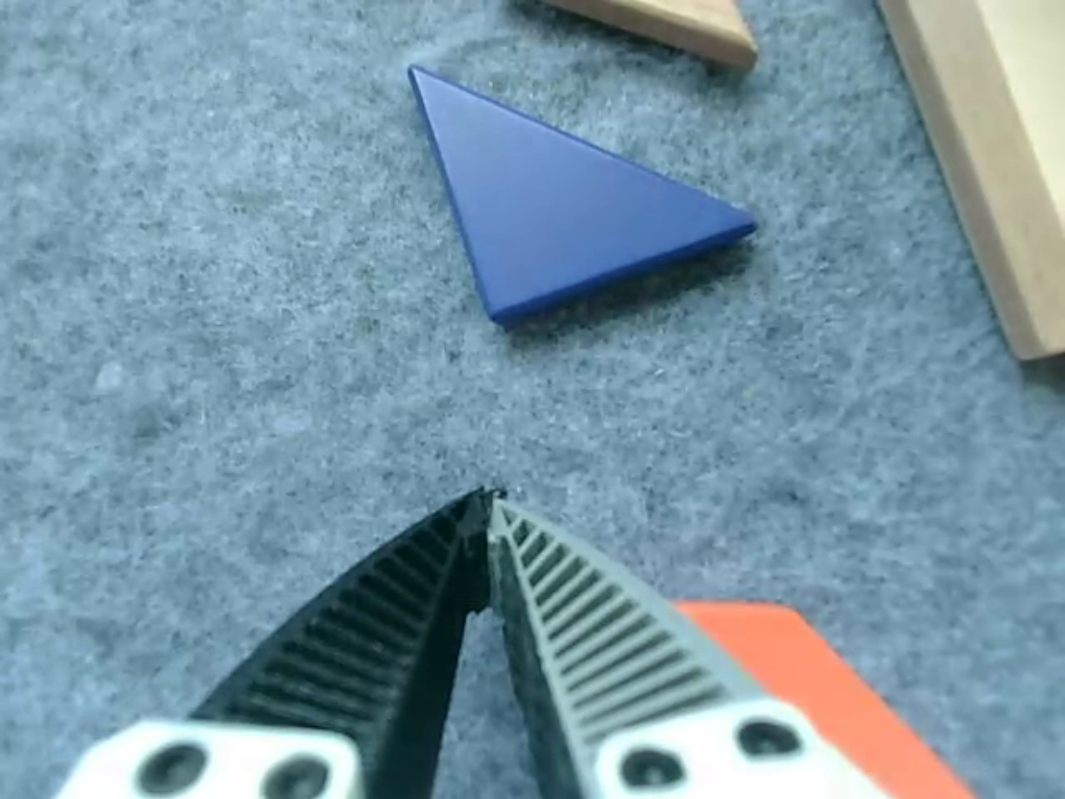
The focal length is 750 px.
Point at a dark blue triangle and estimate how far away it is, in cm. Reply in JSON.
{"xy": [566, 203], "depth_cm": 12.4}
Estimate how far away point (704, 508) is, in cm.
12.8
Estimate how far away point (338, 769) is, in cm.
6.8
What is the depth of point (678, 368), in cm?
13.0
